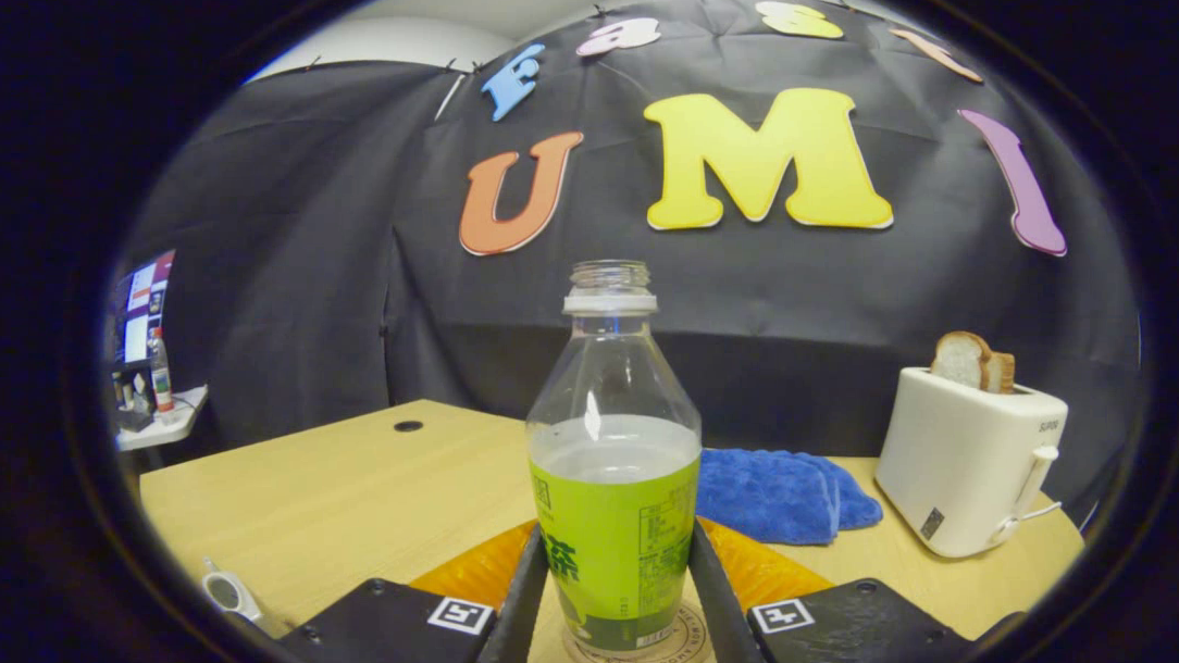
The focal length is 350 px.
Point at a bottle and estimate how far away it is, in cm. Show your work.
Location: (612, 417)
Opposite edges: (530, 455), (699, 455)
Apparent span = 699 - 530 = 169 px
Real span ≈ 5.4 cm
Distance = focal length * real span / apparent span = 350 * 5.4 / 169 = 11.2 cm
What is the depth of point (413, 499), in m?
0.318
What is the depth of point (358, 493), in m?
0.304
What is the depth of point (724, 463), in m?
0.391
